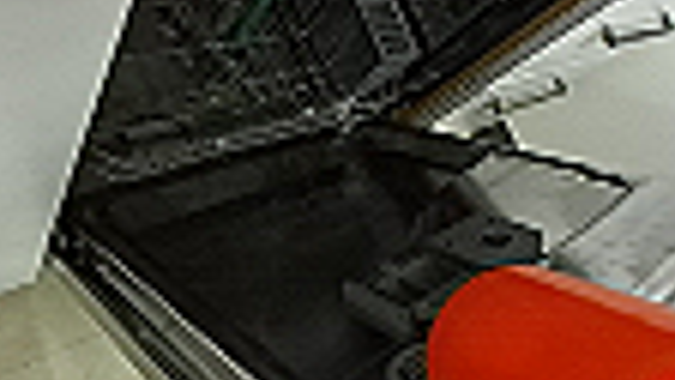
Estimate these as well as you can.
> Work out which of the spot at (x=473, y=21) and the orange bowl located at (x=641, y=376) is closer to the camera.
orange bowl located at (x=641, y=376)
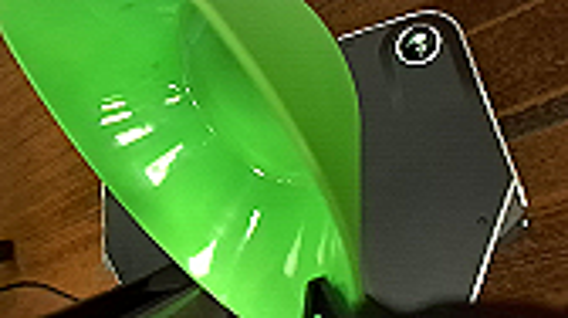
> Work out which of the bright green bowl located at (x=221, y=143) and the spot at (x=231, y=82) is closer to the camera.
spot at (x=231, y=82)
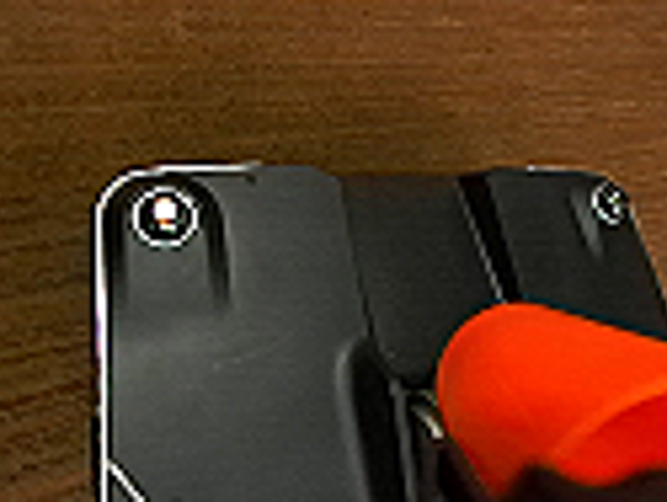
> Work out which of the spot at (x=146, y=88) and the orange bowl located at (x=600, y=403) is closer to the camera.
orange bowl located at (x=600, y=403)
